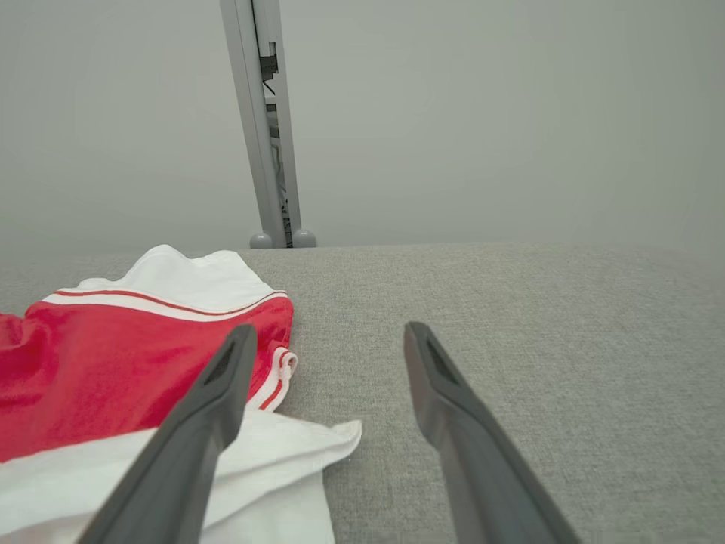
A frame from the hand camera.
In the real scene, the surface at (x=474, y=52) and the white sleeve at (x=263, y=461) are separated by 543 mm, point to point.
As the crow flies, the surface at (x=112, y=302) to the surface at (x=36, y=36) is 472 mm.
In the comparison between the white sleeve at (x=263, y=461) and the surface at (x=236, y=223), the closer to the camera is the white sleeve at (x=263, y=461).
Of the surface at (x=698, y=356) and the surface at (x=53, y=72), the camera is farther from the surface at (x=53, y=72).
